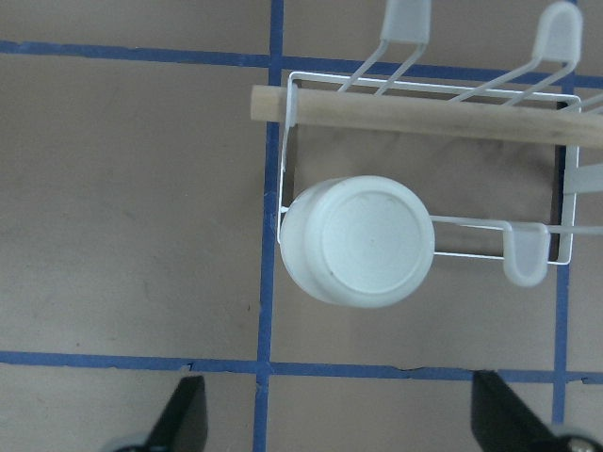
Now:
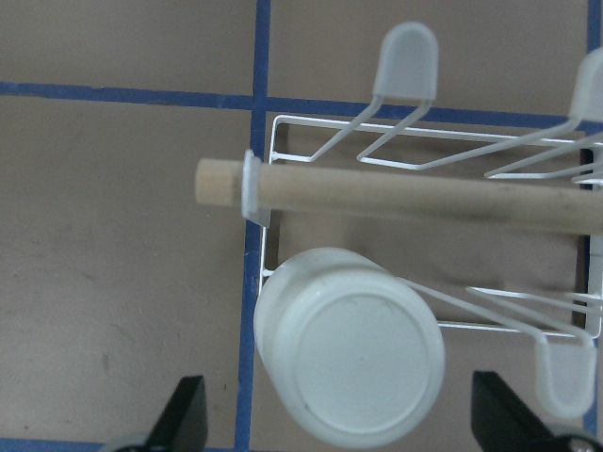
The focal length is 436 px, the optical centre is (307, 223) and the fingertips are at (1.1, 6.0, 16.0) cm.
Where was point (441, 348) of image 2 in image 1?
[432, 234]
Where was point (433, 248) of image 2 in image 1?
[428, 188]
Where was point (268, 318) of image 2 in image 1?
[298, 221]
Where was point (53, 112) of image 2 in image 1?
[93, 70]
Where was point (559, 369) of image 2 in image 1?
[521, 251]
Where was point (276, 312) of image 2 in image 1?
[305, 212]
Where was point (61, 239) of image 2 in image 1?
[103, 182]
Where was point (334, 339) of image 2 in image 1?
[351, 225]
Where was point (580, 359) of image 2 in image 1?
[538, 243]
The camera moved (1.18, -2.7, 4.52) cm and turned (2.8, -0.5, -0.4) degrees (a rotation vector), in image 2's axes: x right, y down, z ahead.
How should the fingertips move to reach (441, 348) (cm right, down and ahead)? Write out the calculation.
Match in image 1: (432, 234)
Lens distortion: small
Corrected for the turn = (432, 234) rotated by (-2.8, 0.5, 0.4) degrees = (436, 256)
Shift in y = 256 - 348 = -92 px
Pixels from centre = 256 - 223 = 33 px
Depth = (focal length * move down - pixels from centre * move ahead) / shift = (436 * (-2.7) - 33 * 4.52) / (-92) = (-1177.2 - 149.16) / (-92) = -1326.36 / (-92) = 14.4 cm
Right of the camera = (x - centre x) * depth / focal length = (441 - 307) * 14.4 / 436 = 4.4 cm
Down from the camera = (y - centre y) * depth / focal length = (348 - 223) * 14.4 / 436 = 4.1 cm
From the fingertips = (right, down, depth) - fingertips = (4.4, 4.1, 14.4) - (1.1, 6.0, 16.0) = (3.3, -1.9, -1.6) cm
Between the fingers? no
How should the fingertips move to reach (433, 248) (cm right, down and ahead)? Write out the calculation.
Match in image 1: (428, 188)
Lens distortion: small
Corrected for the turn = (428, 188) rotated by (-2.8, 0.5, 0.4) degrees = (432, 210)
Shift in y = 210 - 248 = -38 px
Pixels from centre = 210 - 223 = -13 px
Depth = (focal length * move down - pixels from centre * move ahead) / shift = (436 * (-2.7) - (-13) * 4.52) / (-38) = (-1177.2 - (-58.76)) / (-38) = -1118.44 / (-38) = 29.4 cm
Right of the camera = (x - centre x) * depth / focal length = (433 - 307) * 29.4 / 436 = 8.5 cm
Down from the camera = (y - centre y) * depth / focal length = (248 - 223) * 29.4 / 436 = 1.7 cm
From the fingertips = (right, down, depth) - fingertips = (8.5, 1.7, 29.4) - (1.1, 6.0, 16.0) = (7.4, -4.3, 13.4) cm
Between the fingers? no
